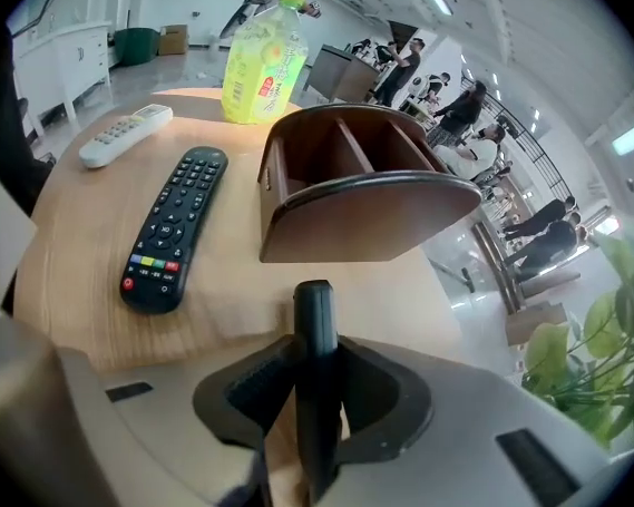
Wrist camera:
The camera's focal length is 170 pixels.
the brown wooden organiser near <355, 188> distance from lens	7.4 cm
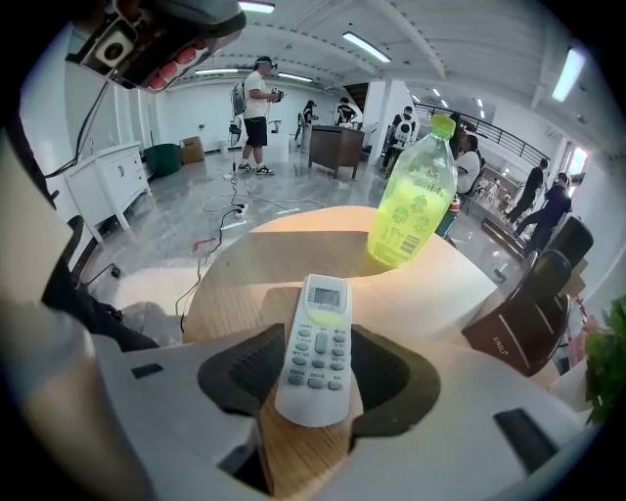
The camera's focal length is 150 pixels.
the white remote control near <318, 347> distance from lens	10.5 cm
